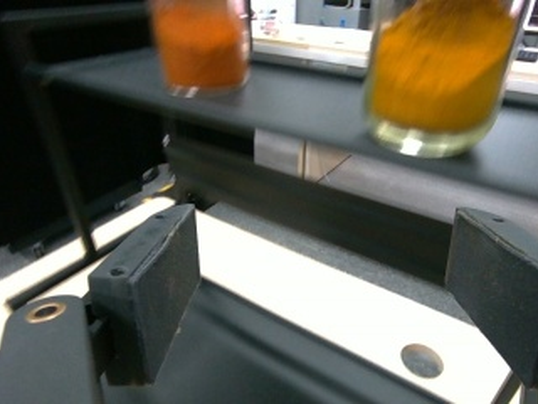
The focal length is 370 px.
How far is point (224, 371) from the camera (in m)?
0.403
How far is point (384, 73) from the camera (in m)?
0.184
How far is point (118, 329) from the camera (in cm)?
6.9
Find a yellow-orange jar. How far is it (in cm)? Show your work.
Pixel: (437, 76)
Opposite edges: (372, 59), (503, 88)
Size in pixels = √((503 − 372)² + (88 − 59)²) = 134 px
True size ≈ 6.5 cm
Depth = focal length × true size ÷ size in pixels = 370 × 6.5 ÷ 134 = 17.9 cm
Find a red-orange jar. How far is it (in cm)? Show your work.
Pixel: (202, 42)
Opposite edges: (157, 48), (249, 48)
Size in pixels = 249 − 157 = 92 px
True size ≈ 6.7 cm
Depth = focal length × true size ÷ size in pixels = 370 × 6.7 ÷ 92 = 26.9 cm
